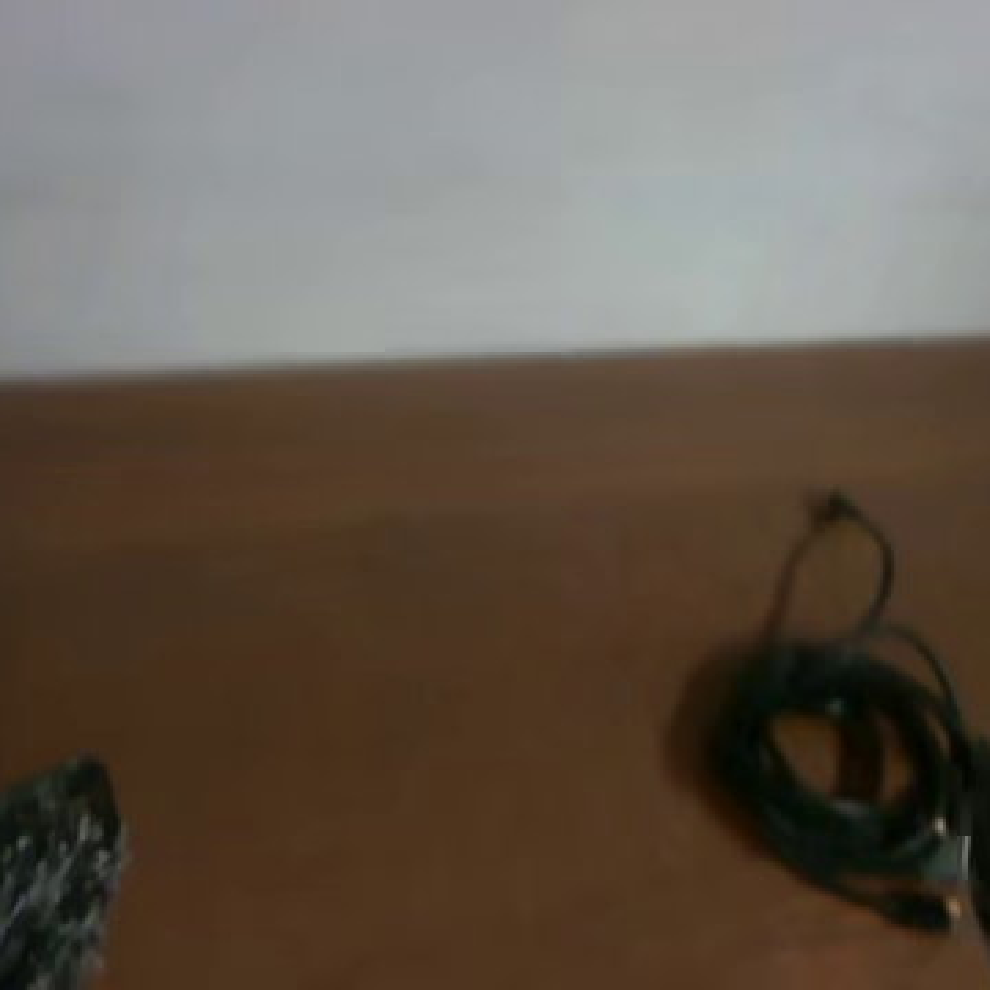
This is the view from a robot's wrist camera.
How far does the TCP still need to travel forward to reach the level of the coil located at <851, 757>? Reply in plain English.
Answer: The coil located at <851, 757> lies ahead of the gripper tips, along the gripper axis, by 26.3 centimetres.
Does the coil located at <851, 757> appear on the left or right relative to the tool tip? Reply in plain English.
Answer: To bring the tool in line with the coil located at <851, 757>, nudge it right.
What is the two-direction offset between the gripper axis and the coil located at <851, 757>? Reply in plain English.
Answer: To center the coil located at <851, 757> on the tool axis, the gripper moves 14.0 centimetres to the right and 23.2 centimetres down.
